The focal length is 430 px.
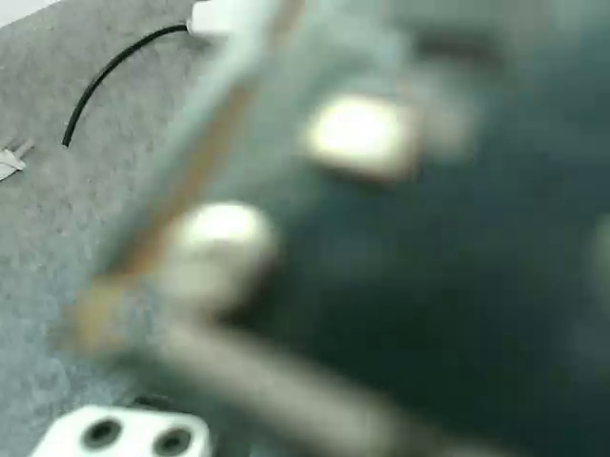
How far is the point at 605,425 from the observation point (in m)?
0.15

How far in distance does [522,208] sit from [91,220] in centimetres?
20.9

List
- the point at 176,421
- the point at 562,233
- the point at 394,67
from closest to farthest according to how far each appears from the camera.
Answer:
the point at 176,421, the point at 562,233, the point at 394,67

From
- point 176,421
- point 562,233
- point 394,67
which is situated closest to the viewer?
point 176,421

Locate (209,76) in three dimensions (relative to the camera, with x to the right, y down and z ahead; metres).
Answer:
(-0.050, -0.084, 0.249)

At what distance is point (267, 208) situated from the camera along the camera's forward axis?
20.2cm

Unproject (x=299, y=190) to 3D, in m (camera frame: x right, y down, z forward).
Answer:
(0.001, -0.016, 0.202)

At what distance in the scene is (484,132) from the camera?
0.20m

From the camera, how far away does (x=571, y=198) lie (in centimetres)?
18.3

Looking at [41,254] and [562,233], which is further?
[41,254]

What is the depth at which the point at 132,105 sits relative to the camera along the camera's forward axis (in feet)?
0.83

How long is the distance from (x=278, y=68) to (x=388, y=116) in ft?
0.23

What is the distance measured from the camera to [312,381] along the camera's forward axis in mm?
172

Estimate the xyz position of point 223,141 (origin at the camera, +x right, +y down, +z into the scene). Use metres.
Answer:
(-0.039, -0.044, 0.229)

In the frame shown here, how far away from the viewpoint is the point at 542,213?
0.18 meters

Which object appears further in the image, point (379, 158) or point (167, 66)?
point (167, 66)

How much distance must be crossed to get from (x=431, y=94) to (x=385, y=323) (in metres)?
0.11

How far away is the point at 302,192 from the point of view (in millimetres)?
202

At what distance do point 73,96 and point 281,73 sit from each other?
13.0 centimetres

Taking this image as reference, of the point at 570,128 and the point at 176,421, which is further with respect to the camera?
the point at 570,128

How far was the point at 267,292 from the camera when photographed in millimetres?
189

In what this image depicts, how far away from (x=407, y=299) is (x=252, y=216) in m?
0.08

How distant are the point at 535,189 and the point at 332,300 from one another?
0.324 feet
